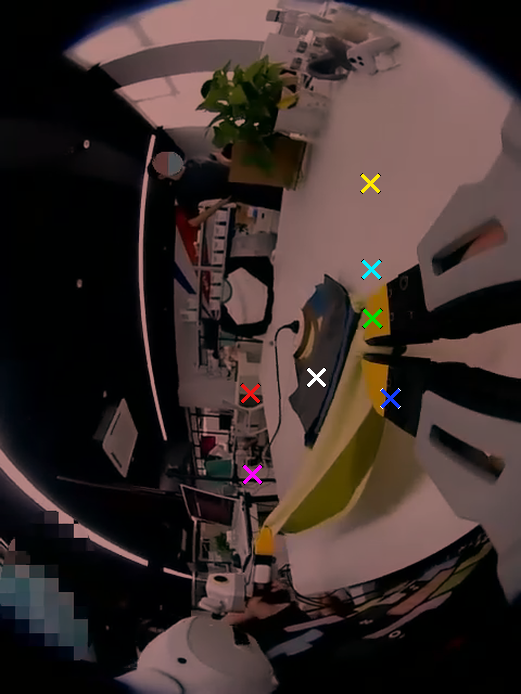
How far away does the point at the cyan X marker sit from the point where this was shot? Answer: 28.1 cm
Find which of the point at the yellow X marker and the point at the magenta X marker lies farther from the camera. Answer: the point at the magenta X marker
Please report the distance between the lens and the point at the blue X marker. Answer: 8.0 cm
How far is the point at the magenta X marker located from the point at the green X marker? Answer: 245.1 cm
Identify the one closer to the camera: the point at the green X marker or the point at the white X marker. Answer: the point at the green X marker
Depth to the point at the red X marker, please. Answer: 381.1 cm
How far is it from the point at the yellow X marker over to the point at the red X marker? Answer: 370.9 cm
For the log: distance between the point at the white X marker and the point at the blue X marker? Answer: 37.1 cm
